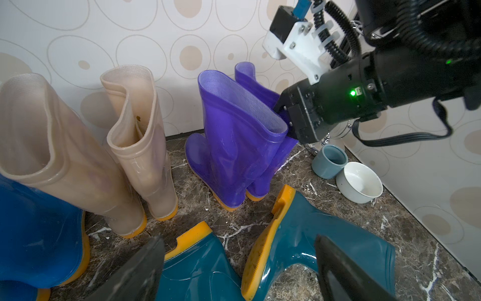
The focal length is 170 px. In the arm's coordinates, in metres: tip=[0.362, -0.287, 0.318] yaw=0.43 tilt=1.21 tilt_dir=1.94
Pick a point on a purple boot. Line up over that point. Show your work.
Purple boot: pixel (229, 157)
Spot straight below the gripper: (214, 291)
Offset right in the picture ≈ 0.003 m
Offset up in the picture ≈ 0.151 m
Picture right, in the arm's axes = (cos(yaw), sin(yaw)) = (cos(0.43), sin(0.43)) = (0.909, 0.417)
Picture up, in the arm's axes = (-sin(yaw), cos(yaw)) = (-0.417, 0.909)
Move = offset right × picture right + offset up × picture up = 0.003 × (0.909, 0.417) + 0.151 × (-0.417, 0.909) = (-0.060, 0.139) m
New position = tip + move = (0.362, -0.287) + (-0.060, 0.139) = (0.302, -0.148) m
Length of the move = √((-0.060)² + 0.139²) = 0.151 m
Lined up before the move (within 0.02 m)? 0.151 ≥ 0.02, so no
